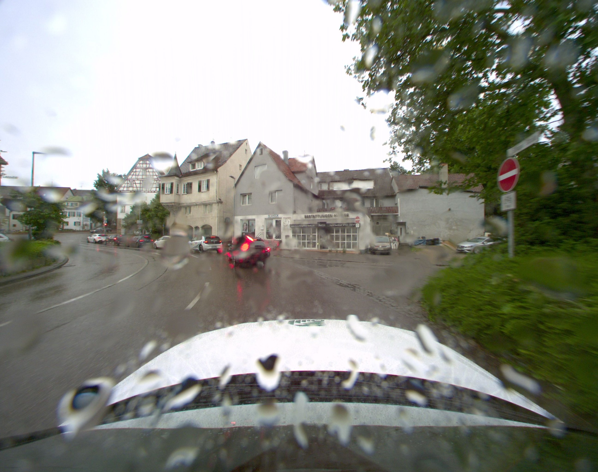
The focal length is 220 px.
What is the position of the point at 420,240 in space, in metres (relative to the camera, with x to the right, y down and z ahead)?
(13.13, 0.70, 25.04)

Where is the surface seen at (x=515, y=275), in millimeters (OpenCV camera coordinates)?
(2964, 563, 3122)

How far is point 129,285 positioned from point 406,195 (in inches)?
1125

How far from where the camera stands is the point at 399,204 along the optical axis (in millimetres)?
28907

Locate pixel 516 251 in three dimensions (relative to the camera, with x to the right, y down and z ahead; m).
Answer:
(3.88, 0.31, 4.06)

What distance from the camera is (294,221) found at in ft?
75.8

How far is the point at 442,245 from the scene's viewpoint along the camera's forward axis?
1041 inches

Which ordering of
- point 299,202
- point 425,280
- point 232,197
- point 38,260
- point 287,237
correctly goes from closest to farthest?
point 425,280
point 38,260
point 287,237
point 299,202
point 232,197

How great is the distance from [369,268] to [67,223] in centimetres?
2122

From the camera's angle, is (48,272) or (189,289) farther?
(48,272)

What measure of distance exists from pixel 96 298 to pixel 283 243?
699 inches

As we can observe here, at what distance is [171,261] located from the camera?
45.7 feet

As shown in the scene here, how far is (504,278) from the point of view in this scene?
2.89 metres

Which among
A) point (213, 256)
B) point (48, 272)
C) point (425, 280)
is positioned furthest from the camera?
point (213, 256)

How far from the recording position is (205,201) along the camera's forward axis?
27996 mm

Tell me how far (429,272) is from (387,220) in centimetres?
2573

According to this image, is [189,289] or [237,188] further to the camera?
[237,188]

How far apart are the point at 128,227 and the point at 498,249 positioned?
180ft

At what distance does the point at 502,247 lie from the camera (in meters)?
4.39

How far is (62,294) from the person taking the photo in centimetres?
623

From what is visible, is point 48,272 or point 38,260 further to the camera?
point 38,260

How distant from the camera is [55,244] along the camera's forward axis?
1405 cm

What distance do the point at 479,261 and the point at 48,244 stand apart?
2117cm
